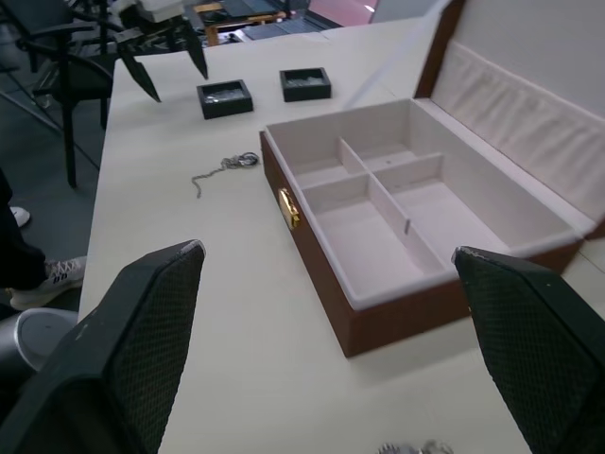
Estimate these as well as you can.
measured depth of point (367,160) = 397 millimetres
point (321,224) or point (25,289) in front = point (321,224)
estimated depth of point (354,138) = 389 millimetres
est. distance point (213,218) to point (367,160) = 174 millimetres
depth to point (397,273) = 283 millimetres
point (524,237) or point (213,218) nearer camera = point (524,237)
